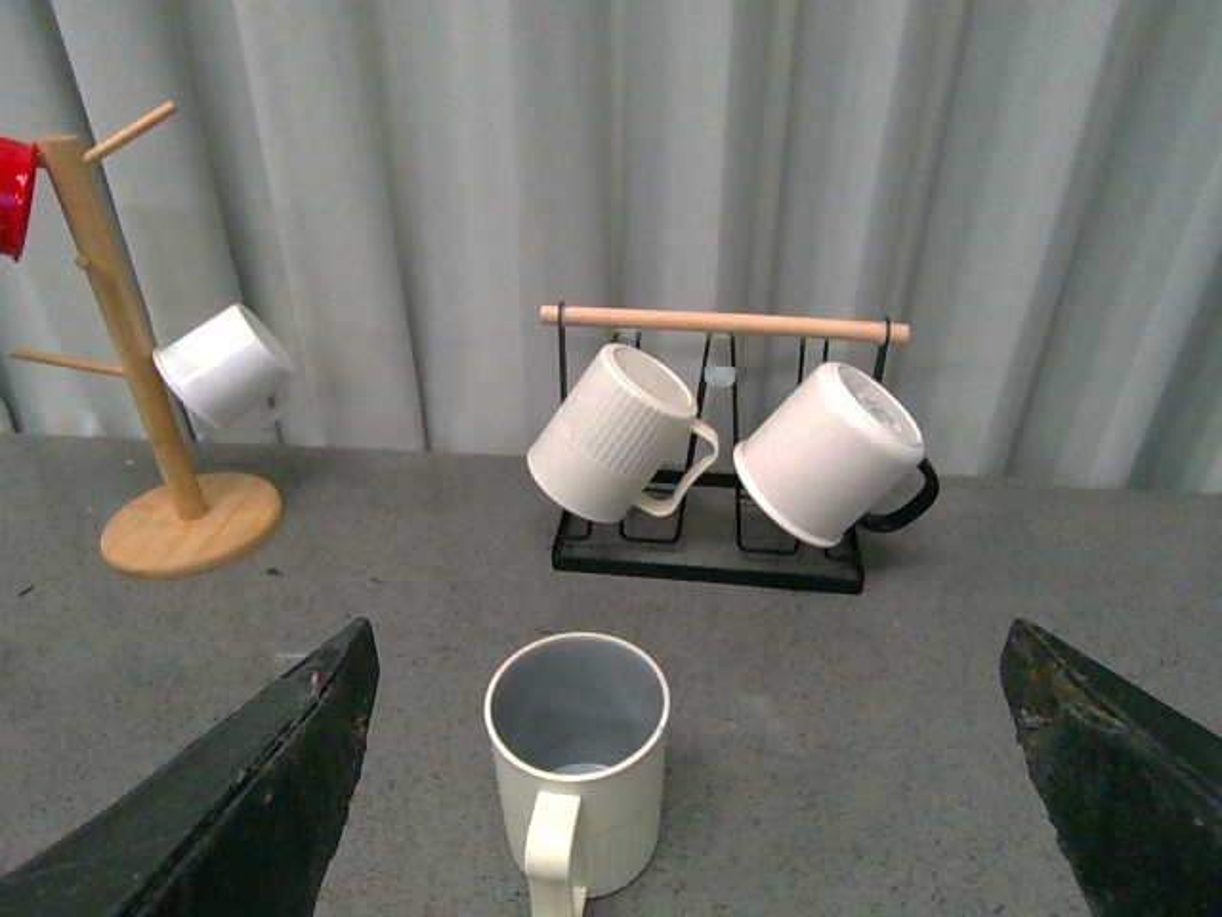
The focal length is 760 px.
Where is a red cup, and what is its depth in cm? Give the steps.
Location: (20, 157)
Opposite edges: (19, 144), (19, 258)
Apparent size = 258 - 144 = 114 px
Actual size ≈ 6.4 cm
Depth = focal length * actual size / apparent size = 760 * 6.4 / 114 = 42.7 cm
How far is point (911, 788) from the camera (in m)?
0.40
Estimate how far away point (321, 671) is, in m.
0.09
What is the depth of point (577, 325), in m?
0.53
